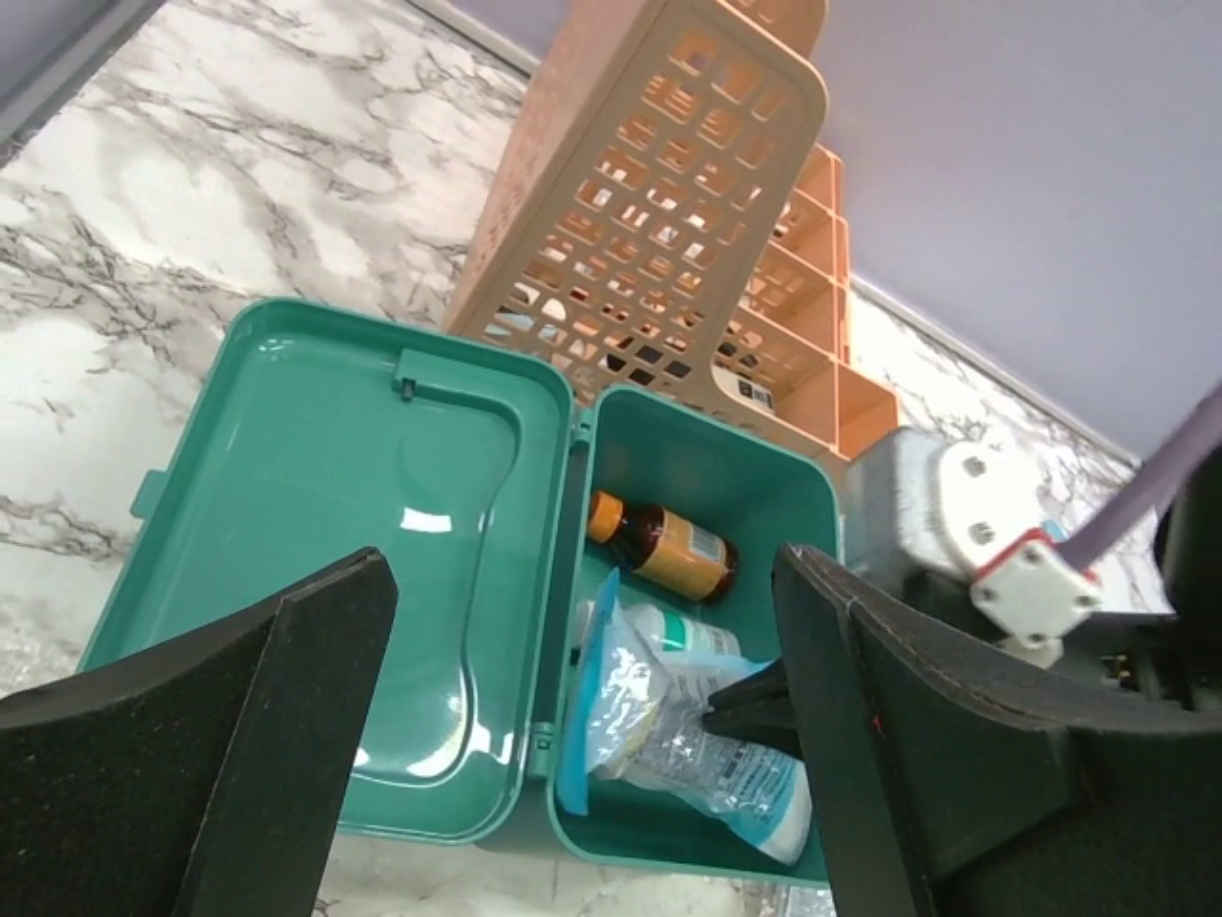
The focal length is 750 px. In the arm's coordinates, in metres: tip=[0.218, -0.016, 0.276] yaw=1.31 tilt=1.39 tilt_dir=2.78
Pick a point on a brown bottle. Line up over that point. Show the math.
Brown bottle: at (663, 549)
Spot straight below the gripper: (332, 739)
Offset right in the picture ≈ 0.165 m
Offset up in the picture ≈ 0.112 m
Picture right, in the arm's axes = (cos(yaw), sin(yaw)) = (cos(1.31), sin(1.31)) = (0.258, 0.966)
Picture up, in the arm's axes = (-sin(yaw), cos(yaw)) = (-0.966, 0.258)
Move = offset right × picture right + offset up × picture up = 0.165 × (0.258, 0.966) + 0.112 × (-0.966, 0.258) = (-0.066, 0.188) m
Target = tip + move = (0.218, -0.016) + (-0.066, 0.188) = (0.152, 0.172) m
Length of the move = √((-0.066)² + 0.188²) = 0.199 m
Already lined up (within 0.02 m)? 0.199 ≥ 0.02, so no
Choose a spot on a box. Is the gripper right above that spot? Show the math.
Box: at (346, 430)
Spot straight below the gripper: (332, 739)
Offset right in the picture ≈ -0.027 m
Offset up in the picture ≈ 0.124 m
Picture right, in the arm's axes = (cos(yaw), sin(yaw)) = (cos(1.31), sin(1.31)) = (0.258, 0.966)
Picture up, in the arm's axes = (-sin(yaw), cos(yaw)) = (-0.966, 0.258)
Move = offset right × picture right + offset up × picture up = -0.027 × (0.258, 0.966) + 0.124 × (-0.966, 0.258) = (-0.127, 0.006) m
Target = tip + move = (0.218, -0.016) + (-0.127, 0.006) = (0.091, -0.010) m
Length of the move = √((-0.127)² + 0.006²) = 0.127 m
Lined up (within 0.02 m)? 0.127 ≥ 0.02, so no
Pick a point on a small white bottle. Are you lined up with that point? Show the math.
Small white bottle: at (669, 631)
Spot straight below the gripper: (332, 739)
Offset right in the picture ≈ 0.165 m
Offset up in the picture ≈ 0.062 m
Picture right, in the arm's axes = (cos(yaw), sin(yaw)) = (cos(1.31), sin(1.31)) = (0.258, 0.966)
Picture up, in the arm's axes = (-sin(yaw), cos(yaw)) = (-0.966, 0.258)
Move = offset right × picture right + offset up × picture up = 0.165 × (0.258, 0.966) + 0.062 × (-0.966, 0.258) = (-0.017, 0.175) m
Target = tip + move = (0.218, -0.016) + (-0.017, 0.175) = (0.201, 0.159) m
Length of the move = √((-0.017)² + 0.175²) = 0.176 m
Lined up (within 0.02 m)? 0.176 ≥ 0.02, so no
